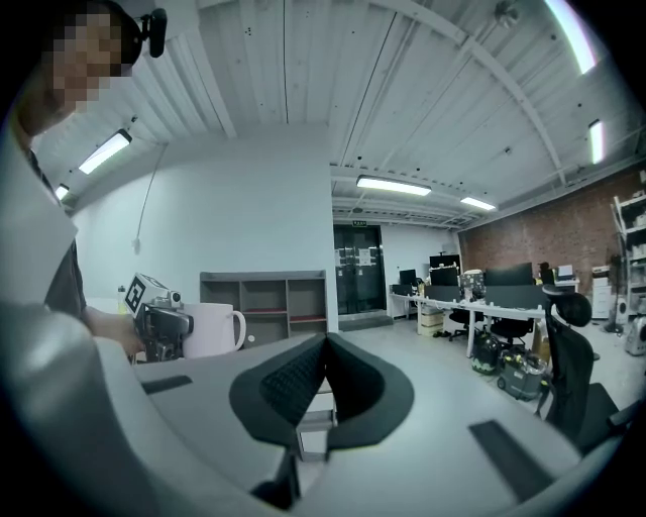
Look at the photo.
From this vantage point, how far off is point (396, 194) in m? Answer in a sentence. Its depth is about 2.85 m.
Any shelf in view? yes
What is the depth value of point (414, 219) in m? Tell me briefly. 3.91 m, roughly.
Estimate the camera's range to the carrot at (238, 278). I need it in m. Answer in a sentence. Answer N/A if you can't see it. N/A
